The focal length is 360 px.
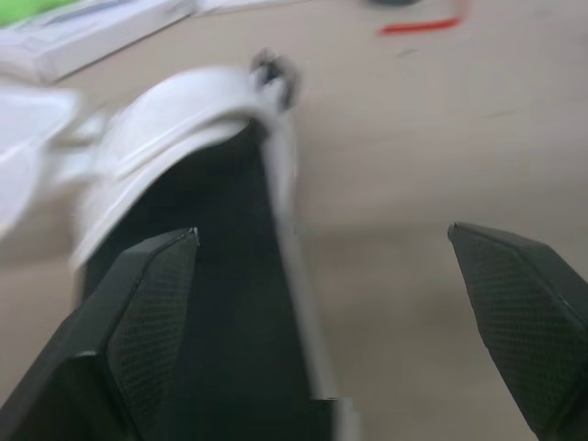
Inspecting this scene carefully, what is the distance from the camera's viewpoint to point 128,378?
0.061m

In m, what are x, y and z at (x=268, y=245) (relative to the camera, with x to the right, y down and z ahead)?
(-0.010, 0.010, 0.134)

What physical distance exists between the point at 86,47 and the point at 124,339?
42.3 cm

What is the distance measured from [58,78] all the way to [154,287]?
39.2 cm

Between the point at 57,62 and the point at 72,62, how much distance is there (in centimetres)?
1.4

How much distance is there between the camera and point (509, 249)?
0.247ft

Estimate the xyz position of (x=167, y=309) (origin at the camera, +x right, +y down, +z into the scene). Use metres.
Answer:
(-0.028, 0.020, 0.078)

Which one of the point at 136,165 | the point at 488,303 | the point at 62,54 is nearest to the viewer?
the point at 488,303

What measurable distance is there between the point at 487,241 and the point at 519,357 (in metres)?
0.026

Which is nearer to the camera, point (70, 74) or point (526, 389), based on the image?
point (526, 389)

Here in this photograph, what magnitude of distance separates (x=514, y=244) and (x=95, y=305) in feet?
0.269

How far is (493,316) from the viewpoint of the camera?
0.082 metres

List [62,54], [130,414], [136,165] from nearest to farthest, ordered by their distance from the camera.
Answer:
[130,414] < [136,165] < [62,54]

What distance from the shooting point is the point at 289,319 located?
12.0 cm

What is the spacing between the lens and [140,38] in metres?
0.420

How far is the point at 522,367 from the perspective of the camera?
0.071 m

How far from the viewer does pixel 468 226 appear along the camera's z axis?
3.74 inches

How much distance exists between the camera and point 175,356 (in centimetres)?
8.2

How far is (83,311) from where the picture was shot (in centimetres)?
6.2

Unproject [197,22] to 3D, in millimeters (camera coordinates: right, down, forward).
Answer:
(-124, -246, 450)

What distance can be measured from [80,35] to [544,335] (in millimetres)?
465

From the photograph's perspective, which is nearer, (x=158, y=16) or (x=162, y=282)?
(x=162, y=282)
